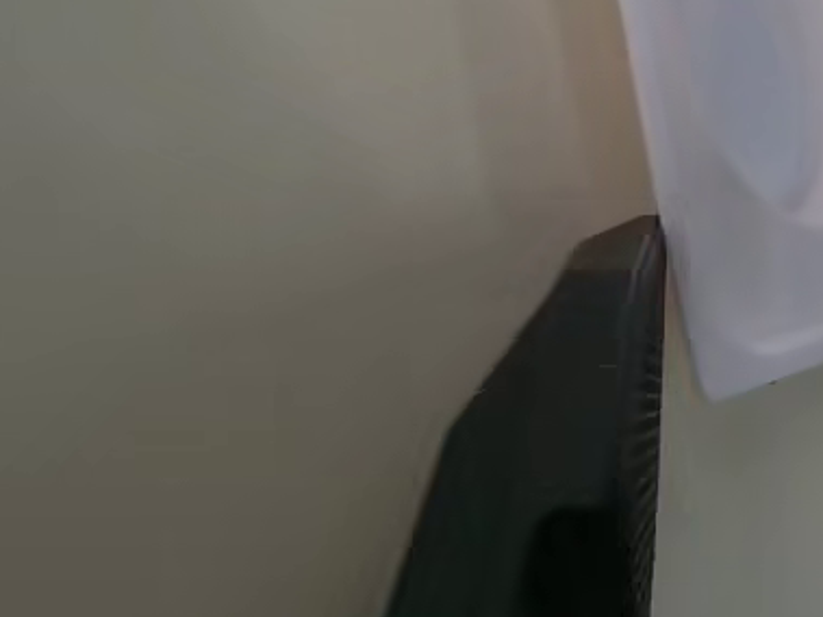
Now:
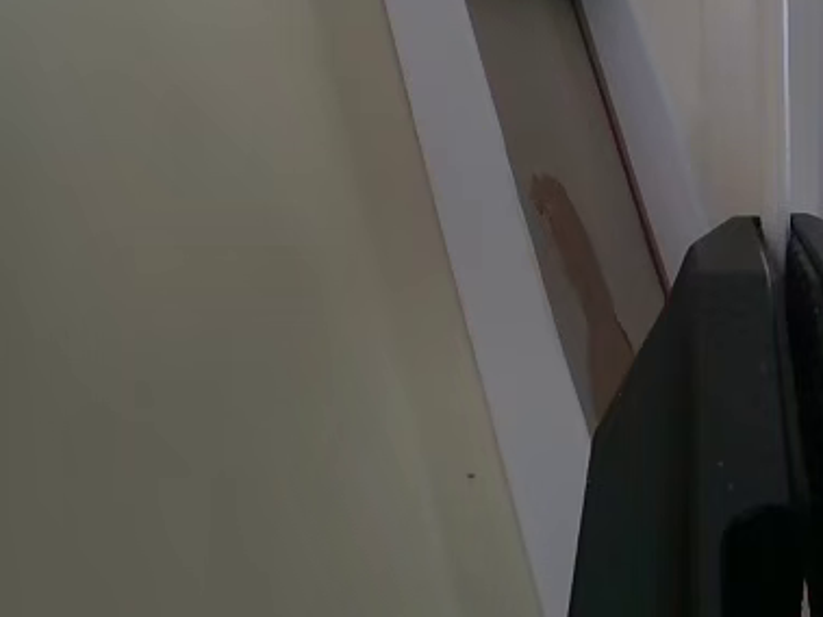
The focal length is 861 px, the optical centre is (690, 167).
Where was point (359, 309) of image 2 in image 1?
[597, 189]
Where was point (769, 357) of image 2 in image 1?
on the gripper
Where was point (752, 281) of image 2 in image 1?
on the gripper
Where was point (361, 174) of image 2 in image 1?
out of view
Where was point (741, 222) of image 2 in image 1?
on the gripper
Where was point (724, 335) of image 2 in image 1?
on the gripper
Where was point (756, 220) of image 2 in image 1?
on the gripper
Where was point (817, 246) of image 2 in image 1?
on the gripper
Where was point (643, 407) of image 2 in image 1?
on the gripper
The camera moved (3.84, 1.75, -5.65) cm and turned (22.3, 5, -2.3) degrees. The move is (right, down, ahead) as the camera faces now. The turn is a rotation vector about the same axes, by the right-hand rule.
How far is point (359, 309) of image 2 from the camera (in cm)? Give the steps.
Match in image 1: (597, 189)
Lens distortion: small
With the camera's turn undone = (597, 189) rotated by (-22.3, -5, 2.3) degrees = (499, 543)
Parallax in y = 543 - 309 = 234 px
Pixels from centre = 543 - 167 = 376 px
Depth = (focal length · move down - pixels from centre · move ahead) / parallax = (861 · 1.75 - 376 · (-5.65)) / 234 = (1506.75 - (-2124.4)) / 234 = 3631.15 / 234 = 15.5 cm
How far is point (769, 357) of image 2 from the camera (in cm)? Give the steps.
Match in image 1: it moves with the camera, so can't triangulate
Depth ≈ 7.1 cm
